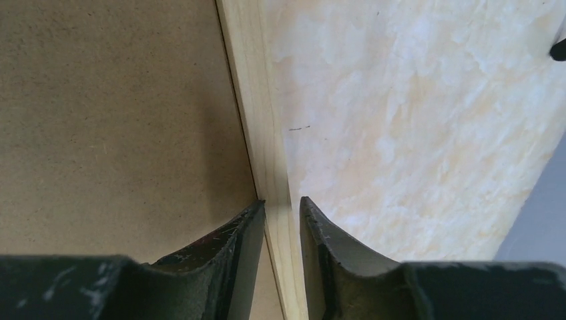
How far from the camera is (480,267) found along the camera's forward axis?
3.3cm

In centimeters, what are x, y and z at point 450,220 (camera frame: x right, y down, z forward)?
(17.2, 6.0, 29.4)

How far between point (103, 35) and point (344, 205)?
162 millimetres

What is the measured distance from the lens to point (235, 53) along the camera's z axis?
0.373 feet

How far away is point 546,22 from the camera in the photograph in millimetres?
216

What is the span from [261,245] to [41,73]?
12.8 centimetres

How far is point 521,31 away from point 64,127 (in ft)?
0.931

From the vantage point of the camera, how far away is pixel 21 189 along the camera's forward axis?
9.8 centimetres

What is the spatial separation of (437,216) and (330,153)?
16.9 centimetres

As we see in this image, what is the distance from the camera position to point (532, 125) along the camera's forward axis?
0.286 m

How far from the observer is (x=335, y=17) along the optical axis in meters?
0.133

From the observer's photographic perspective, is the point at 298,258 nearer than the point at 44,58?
No

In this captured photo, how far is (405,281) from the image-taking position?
3.2 cm

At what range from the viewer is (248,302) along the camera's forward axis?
11.6cm

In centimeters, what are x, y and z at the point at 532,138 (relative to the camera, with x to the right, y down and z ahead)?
(26.2, -2.5, 30.0)

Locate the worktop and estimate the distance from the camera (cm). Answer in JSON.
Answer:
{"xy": [414, 133], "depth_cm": 20.1}

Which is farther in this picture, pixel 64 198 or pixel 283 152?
pixel 283 152

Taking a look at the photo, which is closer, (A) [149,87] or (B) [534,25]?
(A) [149,87]
